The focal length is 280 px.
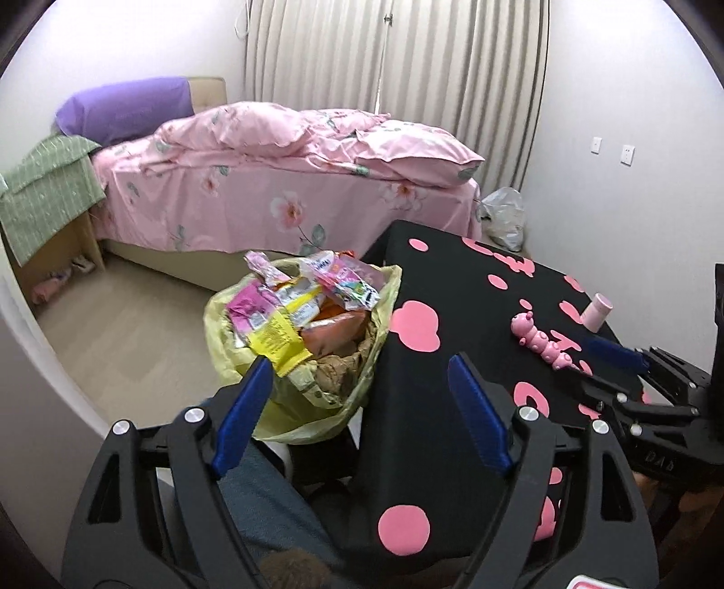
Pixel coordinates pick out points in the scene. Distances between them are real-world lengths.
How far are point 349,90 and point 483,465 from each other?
261.7 cm

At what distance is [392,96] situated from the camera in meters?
1.927

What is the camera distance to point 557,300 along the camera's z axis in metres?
0.480

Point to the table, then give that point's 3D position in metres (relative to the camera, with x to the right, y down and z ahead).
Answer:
[452,290], at (0.146, 0.001, 0.416)

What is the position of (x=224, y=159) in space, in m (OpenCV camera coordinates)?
(-0.407, -0.394, 0.707)

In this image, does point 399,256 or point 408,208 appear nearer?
point 399,256

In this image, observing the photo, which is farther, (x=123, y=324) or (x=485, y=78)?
(x=485, y=78)

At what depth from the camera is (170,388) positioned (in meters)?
0.720

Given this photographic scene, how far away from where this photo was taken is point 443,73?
1697 mm

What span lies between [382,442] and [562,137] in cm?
202.7

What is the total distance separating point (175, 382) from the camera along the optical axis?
0.743 meters

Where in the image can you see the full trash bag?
(271, 403)

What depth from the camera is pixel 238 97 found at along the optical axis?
83.73 inches

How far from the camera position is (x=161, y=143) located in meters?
0.724

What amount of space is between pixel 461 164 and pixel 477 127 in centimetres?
187.8

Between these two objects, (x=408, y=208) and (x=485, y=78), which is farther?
(x=485, y=78)

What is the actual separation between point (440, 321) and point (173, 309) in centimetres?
108.7

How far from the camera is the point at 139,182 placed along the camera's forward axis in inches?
32.31

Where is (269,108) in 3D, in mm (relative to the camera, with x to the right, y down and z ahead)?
(-245, -499, 622)
